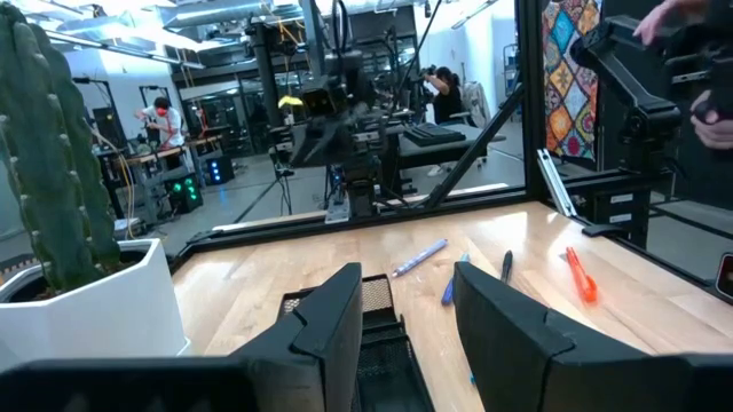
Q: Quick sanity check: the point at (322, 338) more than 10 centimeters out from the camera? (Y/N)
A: N
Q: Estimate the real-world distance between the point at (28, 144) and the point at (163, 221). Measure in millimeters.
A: 4007 millimeters
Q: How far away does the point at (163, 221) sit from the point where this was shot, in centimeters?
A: 383.8 centimeters
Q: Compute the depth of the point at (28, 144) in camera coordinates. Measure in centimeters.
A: 29.9 centimeters
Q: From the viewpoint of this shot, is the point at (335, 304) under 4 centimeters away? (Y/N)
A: N
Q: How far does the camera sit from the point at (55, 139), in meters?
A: 0.307 meters
